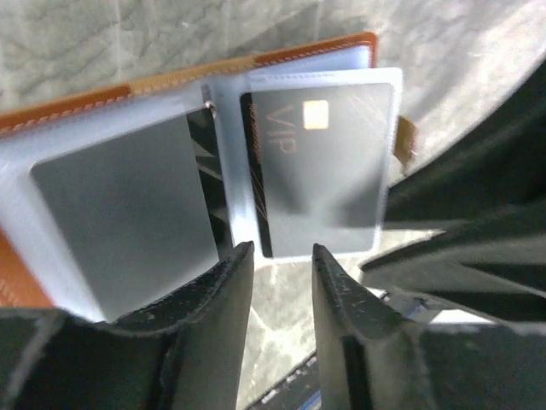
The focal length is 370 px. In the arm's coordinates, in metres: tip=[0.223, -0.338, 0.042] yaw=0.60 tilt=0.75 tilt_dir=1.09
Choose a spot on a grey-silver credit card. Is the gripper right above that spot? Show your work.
Grey-silver credit card: at (317, 128)
Where the gripper would land: (257, 230)
Gap right in the picture ≈ 0.019 m
Gap up in the picture ≈ 0.046 m
Picture right, in the arm's axes = (cos(yaw), sin(yaw)) = (cos(0.60), sin(0.60)) = (0.825, 0.565)
Picture up, in the arm's axes = (-sin(yaw), cos(yaw)) = (-0.565, 0.825)
Move = gap right · picture right + gap up · picture up = 0.019 · (0.825, 0.565) + 0.046 · (-0.565, 0.825) = (-0.010, 0.049) m
Goal = tip + move = (0.223, -0.338) + (-0.010, 0.049) = (0.213, -0.289) m
Distance to move = √((-0.010)² + 0.049²) = 0.050 m
Lined up (within 0.02 m)? 0.050 ≥ 0.02, so no
